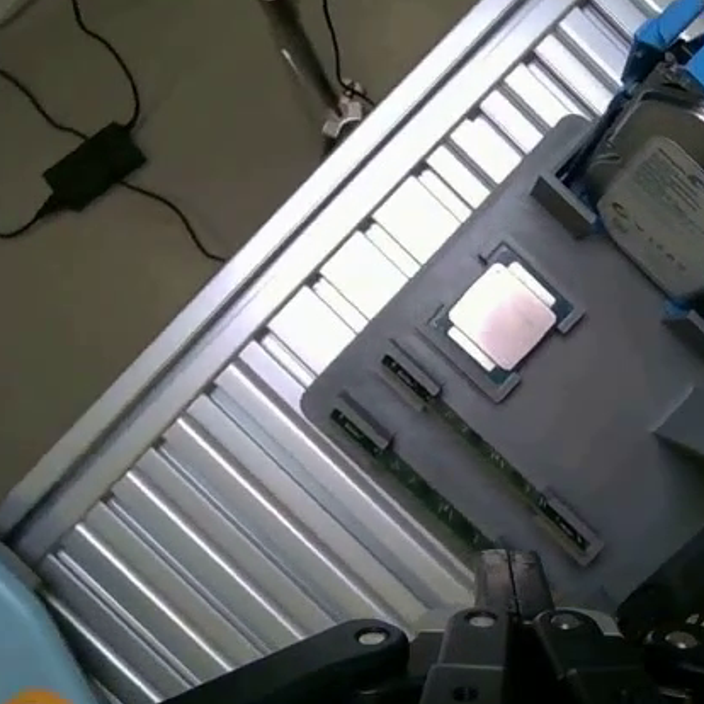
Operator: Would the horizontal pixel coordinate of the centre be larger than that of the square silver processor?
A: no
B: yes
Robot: A
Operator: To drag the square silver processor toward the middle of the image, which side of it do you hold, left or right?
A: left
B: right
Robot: A
